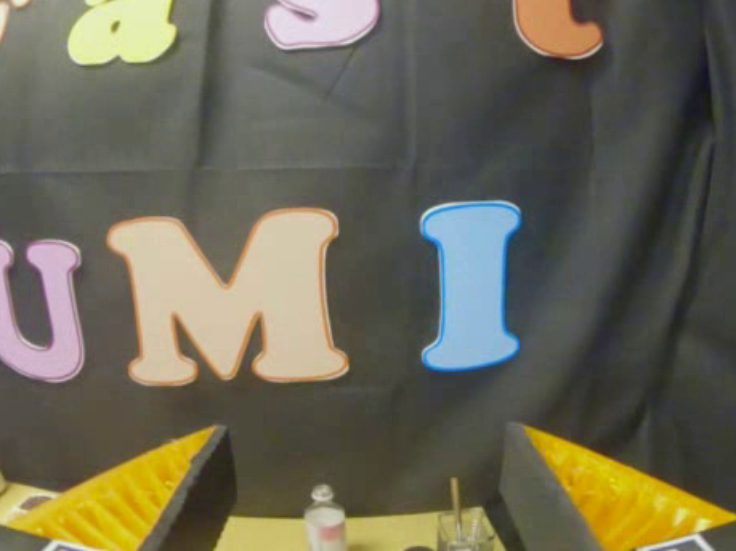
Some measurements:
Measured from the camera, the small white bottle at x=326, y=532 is 26.9 inches away.
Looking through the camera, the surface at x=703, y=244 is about 32.4 inches away.
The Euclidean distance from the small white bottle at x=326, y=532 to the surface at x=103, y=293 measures 22.4 inches.
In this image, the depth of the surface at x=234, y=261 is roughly 31.5 inches.
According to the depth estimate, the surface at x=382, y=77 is 30.8 inches from the camera.
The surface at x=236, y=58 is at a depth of 30.2 inches.
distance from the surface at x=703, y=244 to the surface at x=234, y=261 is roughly 33.4 inches
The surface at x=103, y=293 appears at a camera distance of 31.4 inches.
